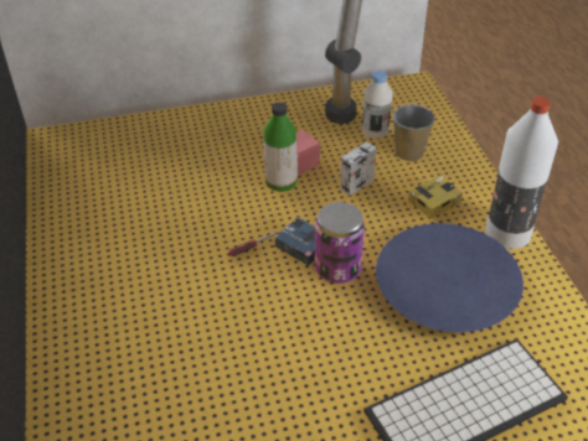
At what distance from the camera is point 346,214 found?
1355mm

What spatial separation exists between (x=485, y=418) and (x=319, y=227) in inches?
16.43

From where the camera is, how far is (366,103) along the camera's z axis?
1.68 meters

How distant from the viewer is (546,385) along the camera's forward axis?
4.044 feet

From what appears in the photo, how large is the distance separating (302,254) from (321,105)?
19.99 inches

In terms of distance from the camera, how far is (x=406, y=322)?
4.428 ft

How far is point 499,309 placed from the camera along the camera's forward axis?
1.35 metres

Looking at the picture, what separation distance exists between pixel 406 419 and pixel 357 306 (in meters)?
0.25

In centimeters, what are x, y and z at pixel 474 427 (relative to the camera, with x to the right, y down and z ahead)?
(27.6, 31.7, 118.0)

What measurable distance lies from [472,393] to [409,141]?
595mm

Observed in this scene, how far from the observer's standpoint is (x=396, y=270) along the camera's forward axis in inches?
56.13

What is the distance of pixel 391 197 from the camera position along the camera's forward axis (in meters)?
1.58

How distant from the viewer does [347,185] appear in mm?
1575

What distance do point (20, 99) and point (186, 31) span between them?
41.5 cm

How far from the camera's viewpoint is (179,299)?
1394 millimetres

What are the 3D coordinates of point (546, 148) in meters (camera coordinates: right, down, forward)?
(0.433, -0.124, 1.315)

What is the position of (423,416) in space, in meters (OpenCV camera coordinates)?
(0.200, 0.304, 1.195)
